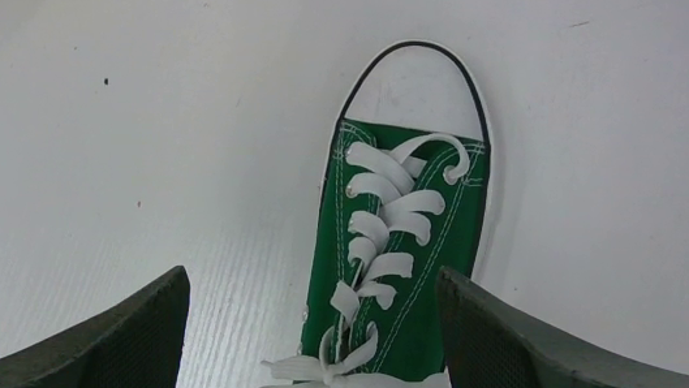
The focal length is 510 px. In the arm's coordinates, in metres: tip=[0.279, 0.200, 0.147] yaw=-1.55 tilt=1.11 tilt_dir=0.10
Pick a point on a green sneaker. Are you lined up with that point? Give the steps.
Green sneaker: pixel (407, 177)
Where the gripper would land if lowered straight down: (334, 294)
Gap right in the picture ~ 0.032 m
Gap up in the picture ~ 0.055 m
Picture right, in the arm's axes = (cos(yaw), sin(yaw)) = (cos(-1.55), sin(-1.55)) = (0.021, -1.000)
Picture up, in the arm's axes = (-sin(yaw), cos(yaw)) = (1.000, 0.021)
Move = gap right * picture right + gap up * picture up = 0.032 * (0.021, -1.000) + 0.055 * (1.000, 0.021) = (0.056, -0.031) m
New position = tip + move = (0.279, 0.200) + (0.056, -0.031) = (0.335, 0.169) m
Length of the move = sqrt(0.056**2 + (-0.031)**2) = 0.064 m
Lined up (within 0.02 m)? 0.064 >= 0.02, so no
